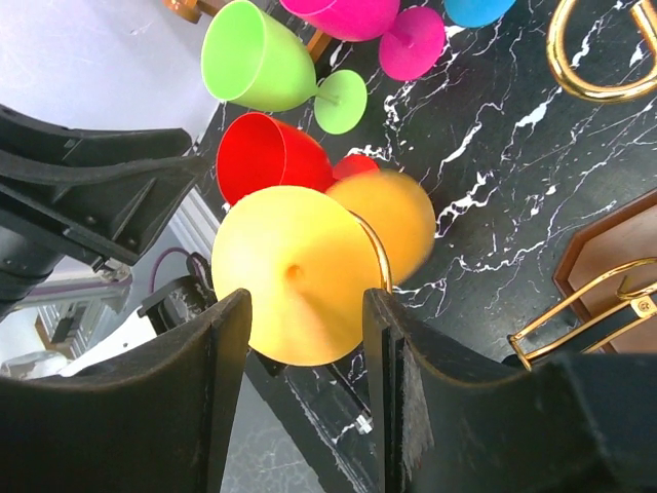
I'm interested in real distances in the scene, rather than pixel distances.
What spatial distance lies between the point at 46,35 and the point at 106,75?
77mm

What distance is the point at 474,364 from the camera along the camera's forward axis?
75 mm

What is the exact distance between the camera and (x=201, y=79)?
0.616 metres

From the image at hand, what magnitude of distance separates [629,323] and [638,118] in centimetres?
16.0

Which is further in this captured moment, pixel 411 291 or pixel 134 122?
pixel 134 122

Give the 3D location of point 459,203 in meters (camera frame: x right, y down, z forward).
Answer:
(0.129, -0.046, 0.399)

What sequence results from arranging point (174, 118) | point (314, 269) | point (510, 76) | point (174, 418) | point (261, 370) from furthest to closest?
point (174, 118) → point (261, 370) → point (510, 76) → point (314, 269) → point (174, 418)

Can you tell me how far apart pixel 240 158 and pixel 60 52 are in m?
0.306

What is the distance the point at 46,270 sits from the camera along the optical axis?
0.266 m

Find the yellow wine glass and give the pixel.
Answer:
(293, 256)

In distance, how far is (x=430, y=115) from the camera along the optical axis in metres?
0.413

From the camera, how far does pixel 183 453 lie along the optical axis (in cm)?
7.6

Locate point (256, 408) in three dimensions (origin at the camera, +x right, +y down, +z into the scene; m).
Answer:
(-0.105, 0.227, 0.579)

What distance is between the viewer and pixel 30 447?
0.136ft

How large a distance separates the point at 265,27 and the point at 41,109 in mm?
374

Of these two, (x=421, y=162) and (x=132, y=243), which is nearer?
(x=132, y=243)

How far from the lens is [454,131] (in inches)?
15.73

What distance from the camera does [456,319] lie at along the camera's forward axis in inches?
15.90
